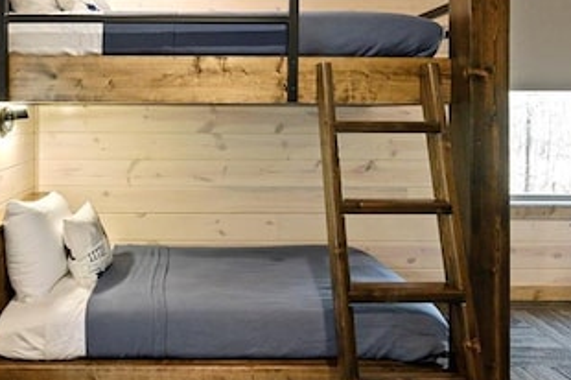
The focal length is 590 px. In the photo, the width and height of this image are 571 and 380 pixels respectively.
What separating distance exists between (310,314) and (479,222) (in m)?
0.76

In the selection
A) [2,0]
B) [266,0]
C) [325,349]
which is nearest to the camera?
[2,0]

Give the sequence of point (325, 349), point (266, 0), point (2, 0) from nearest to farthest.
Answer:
1. point (2, 0)
2. point (325, 349)
3. point (266, 0)

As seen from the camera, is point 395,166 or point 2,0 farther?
point 395,166

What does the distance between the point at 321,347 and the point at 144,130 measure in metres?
1.80

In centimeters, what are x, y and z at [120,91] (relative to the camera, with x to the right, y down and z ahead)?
(-65, -39, 222)

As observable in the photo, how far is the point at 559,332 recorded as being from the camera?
12.2 feet

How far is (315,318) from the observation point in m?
2.57

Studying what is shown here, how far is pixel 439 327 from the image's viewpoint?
2.60 meters

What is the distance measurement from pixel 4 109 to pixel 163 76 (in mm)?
1103

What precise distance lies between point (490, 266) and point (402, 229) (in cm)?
155

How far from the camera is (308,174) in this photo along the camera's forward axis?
3868 millimetres

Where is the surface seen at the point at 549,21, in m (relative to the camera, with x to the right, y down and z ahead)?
(1.70, -1.12, 4.07)

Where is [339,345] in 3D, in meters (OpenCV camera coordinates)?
(0.18, 0.54, 2.25)

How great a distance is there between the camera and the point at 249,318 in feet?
8.29

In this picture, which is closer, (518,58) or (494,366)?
(494,366)

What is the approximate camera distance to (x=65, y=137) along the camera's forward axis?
3.55 metres

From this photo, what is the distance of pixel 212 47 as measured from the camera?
2.29 metres

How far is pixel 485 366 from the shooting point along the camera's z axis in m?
2.47

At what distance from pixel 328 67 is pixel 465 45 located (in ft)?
1.77

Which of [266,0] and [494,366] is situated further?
[266,0]

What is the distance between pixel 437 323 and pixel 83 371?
1.44 m

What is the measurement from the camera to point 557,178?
170 inches
